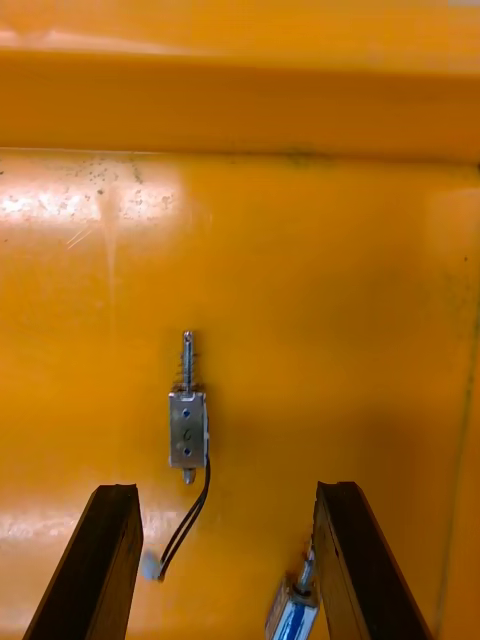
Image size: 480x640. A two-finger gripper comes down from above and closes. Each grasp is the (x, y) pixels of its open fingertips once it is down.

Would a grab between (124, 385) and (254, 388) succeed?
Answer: Yes

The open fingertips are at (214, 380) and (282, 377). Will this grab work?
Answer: No

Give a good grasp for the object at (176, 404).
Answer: [[145, 396], [232, 395]]

